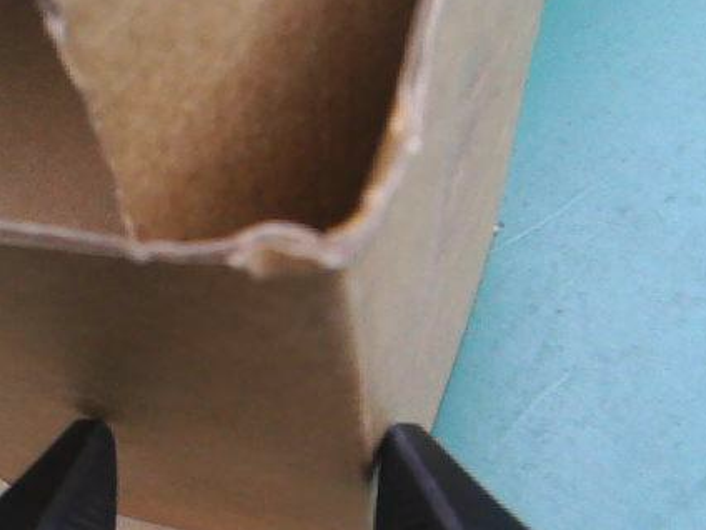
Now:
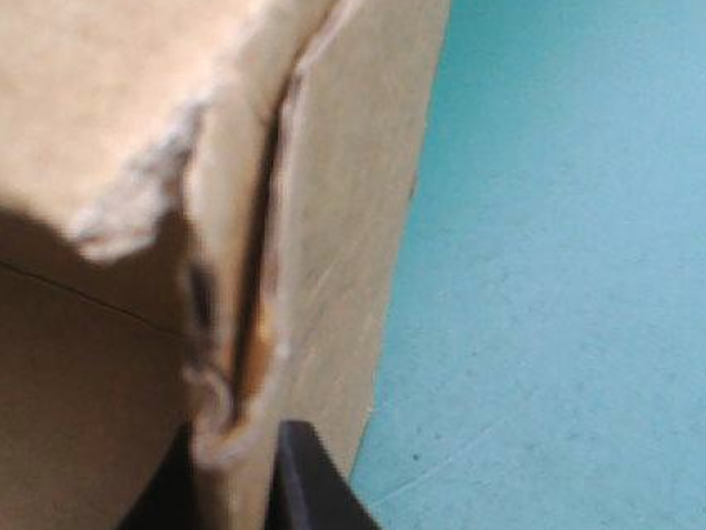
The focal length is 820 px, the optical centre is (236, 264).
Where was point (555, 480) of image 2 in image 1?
[634, 241]
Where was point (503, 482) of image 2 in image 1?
[578, 244]
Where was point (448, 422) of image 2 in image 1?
[523, 190]
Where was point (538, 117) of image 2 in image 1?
out of view
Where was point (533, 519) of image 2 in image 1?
[608, 277]
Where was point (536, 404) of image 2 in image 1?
[619, 168]
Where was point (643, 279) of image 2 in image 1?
out of view
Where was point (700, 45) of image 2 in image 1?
out of view
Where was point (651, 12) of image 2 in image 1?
out of view
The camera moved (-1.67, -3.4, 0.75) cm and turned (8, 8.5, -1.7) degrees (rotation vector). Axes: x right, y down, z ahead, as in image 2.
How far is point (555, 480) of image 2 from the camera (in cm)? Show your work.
In image 1: (634, 241)
Lens distortion: small
Corrected for the turn = (634, 241) rotated by (-8, -8.5, 1.7) degrees = (494, 364)
Shift in y = 364 − 480 = -116 px
Pixels from centre = 364 − 264 = 100 px
Depth = (focal length × move down − pixels from centre × move ahead) / shift = (820 × (-3.4) − 100 × 0.75) / (-116) = (-2788 − 75) / (-116) = -2863 / (-116) = 24.7 cm
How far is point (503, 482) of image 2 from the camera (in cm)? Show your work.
In image 1: (578, 244)
Lens distortion: small
Corrected for the turn = (578, 244) rotated by (-8, -8.5, 1.7) degrees = (443, 365)
Shift in y = 365 − 482 = -117 px
Pixels from centre = 365 − 264 = 101 px
Depth = (focal length × move down − pixels from centre × move ahead) / shift = (820 × (-3.4) − 101 × 0.75) / (-117) = (-2788 − 75.75) / (-117) = -2863.75 / (-117) = 24.5 cm
